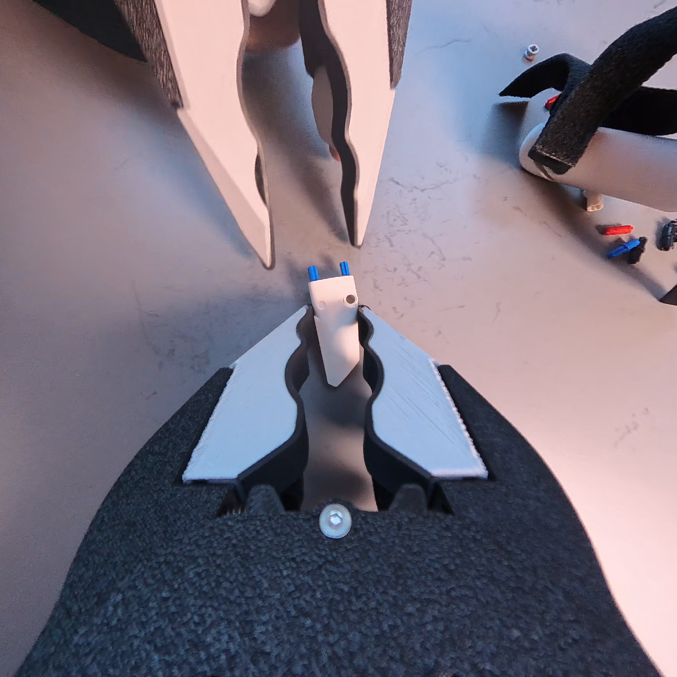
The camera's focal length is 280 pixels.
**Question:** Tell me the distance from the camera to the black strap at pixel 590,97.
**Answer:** 5.1 inches

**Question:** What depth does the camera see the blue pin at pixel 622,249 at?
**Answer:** 6.4 inches

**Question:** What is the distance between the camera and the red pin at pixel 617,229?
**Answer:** 6.5 inches

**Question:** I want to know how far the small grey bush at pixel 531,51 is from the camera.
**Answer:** 7.2 inches

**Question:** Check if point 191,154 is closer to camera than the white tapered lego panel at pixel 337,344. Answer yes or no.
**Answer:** no

